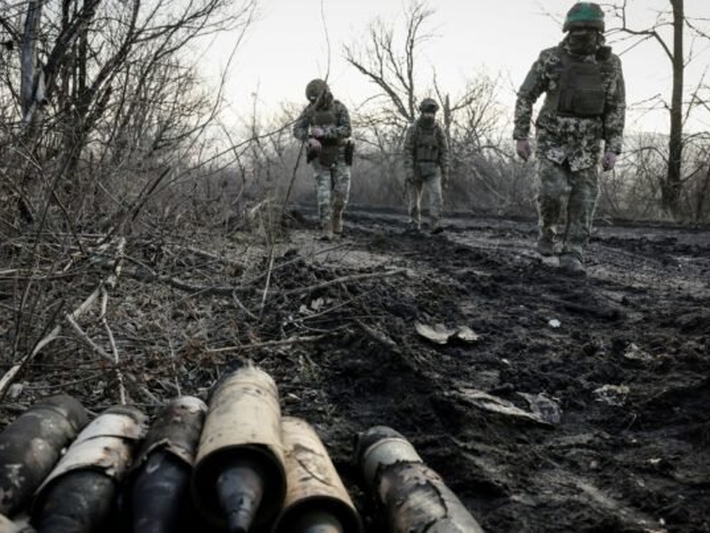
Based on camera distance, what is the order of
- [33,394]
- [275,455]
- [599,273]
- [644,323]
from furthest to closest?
[599,273], [644,323], [33,394], [275,455]

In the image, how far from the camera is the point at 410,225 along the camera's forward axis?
35.9ft

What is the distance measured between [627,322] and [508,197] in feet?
44.3

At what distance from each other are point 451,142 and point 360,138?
422 centimetres

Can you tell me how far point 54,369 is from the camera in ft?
9.47

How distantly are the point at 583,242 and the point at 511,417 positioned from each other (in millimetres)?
3674

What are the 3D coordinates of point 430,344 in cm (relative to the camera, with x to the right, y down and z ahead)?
(44, 46, 369)

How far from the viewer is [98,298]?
3.98 m

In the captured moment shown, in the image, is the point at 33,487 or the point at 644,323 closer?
the point at 33,487

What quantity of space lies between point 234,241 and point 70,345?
11.7 ft

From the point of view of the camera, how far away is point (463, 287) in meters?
5.03

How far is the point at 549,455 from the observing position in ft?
7.84

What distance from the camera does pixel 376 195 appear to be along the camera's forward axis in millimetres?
21739

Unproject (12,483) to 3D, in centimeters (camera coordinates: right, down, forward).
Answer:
(-87, 55, 162)

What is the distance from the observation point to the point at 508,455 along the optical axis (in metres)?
2.36

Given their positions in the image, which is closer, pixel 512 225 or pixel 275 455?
pixel 275 455

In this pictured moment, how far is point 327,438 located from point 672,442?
1353mm

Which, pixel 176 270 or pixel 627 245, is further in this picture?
pixel 627 245

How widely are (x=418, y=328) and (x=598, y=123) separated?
130 inches

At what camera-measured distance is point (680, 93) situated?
13.1 metres

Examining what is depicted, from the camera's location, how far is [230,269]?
486cm

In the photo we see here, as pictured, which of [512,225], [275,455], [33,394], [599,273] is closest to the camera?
[275,455]

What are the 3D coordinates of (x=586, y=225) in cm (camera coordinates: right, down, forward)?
(218, -39, 587)
